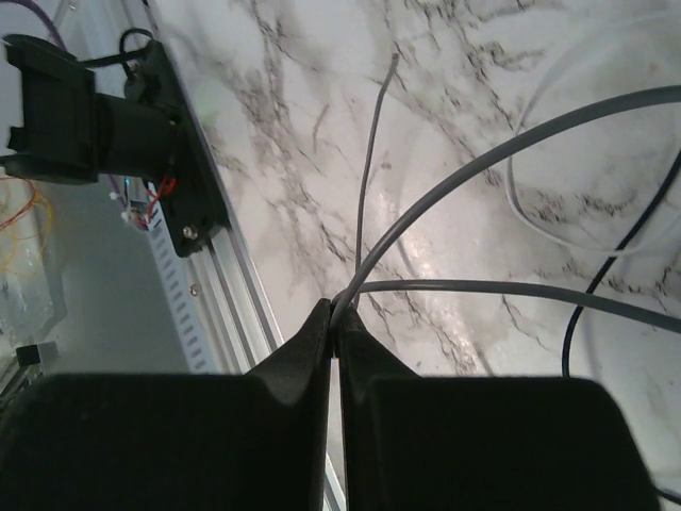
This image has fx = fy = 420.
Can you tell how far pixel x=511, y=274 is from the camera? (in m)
0.200 m.
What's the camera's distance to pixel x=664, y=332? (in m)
0.165 m.
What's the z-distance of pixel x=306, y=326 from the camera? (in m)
0.114 m.
